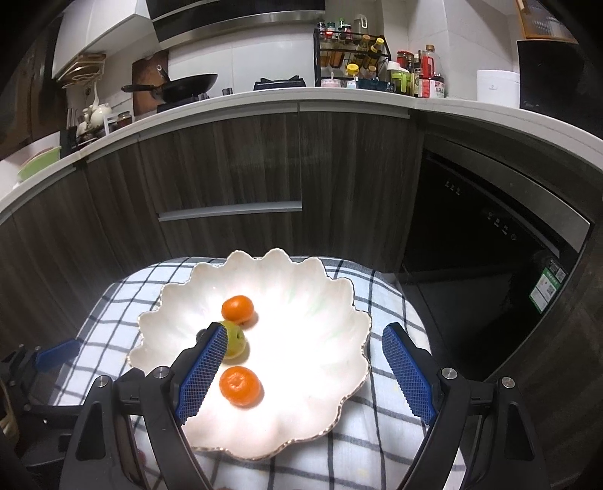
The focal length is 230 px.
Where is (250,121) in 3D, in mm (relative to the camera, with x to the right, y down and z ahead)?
(-167, -429, 616)

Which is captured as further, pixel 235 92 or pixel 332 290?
pixel 235 92

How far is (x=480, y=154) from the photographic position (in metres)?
0.357

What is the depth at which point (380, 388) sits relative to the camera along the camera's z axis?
0.751 feet

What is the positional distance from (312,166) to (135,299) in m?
0.627

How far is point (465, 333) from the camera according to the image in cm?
46.8

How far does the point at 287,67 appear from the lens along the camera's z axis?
89.8 centimetres

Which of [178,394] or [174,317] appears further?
[174,317]

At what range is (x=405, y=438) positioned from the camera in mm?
173

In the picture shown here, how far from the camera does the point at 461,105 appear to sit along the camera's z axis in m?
0.341

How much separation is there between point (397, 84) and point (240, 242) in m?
0.908

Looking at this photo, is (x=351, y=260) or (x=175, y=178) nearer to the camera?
(x=175, y=178)

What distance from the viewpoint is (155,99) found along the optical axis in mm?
706

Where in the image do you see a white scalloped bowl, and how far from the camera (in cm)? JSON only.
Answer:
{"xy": [320, 294], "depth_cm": 30.8}

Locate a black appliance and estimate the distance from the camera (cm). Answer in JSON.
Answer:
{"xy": [490, 234], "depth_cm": 37.2}

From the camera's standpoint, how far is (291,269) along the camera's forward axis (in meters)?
0.337

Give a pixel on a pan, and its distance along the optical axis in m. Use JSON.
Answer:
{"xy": [181, 85], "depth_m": 0.652}

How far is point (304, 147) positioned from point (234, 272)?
510 millimetres

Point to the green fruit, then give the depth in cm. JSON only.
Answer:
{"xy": [236, 339], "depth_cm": 25.1}

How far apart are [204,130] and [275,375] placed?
0.729 meters

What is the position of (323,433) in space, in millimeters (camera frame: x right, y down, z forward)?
(15, 135, 144)
